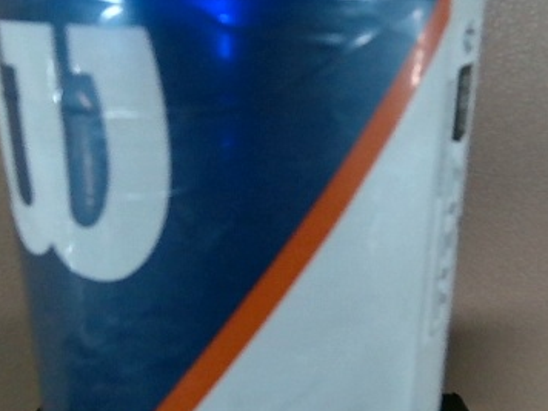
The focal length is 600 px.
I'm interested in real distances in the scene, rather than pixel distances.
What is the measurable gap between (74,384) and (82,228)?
27 mm

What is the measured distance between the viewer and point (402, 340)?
95 mm

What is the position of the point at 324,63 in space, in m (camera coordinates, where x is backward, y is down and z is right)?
(-0.074, -0.018, 0.006)

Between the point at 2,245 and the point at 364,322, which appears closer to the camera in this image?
the point at 364,322

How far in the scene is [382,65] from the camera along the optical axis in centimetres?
7.8

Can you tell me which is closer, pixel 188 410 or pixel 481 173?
pixel 188 410

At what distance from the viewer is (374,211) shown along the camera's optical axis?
8.4 cm

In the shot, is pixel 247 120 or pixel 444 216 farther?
pixel 444 216

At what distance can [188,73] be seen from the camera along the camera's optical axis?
72 millimetres

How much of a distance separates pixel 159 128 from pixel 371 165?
0.029m

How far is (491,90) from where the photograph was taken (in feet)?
0.429

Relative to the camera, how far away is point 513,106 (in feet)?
0.433

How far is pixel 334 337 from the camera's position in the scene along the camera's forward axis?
3.45 inches

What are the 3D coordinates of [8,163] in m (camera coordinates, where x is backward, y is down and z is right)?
(-0.092, -0.006, -0.041)

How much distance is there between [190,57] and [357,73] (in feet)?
0.070

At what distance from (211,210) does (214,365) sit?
0.024m

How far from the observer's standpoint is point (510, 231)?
143 millimetres
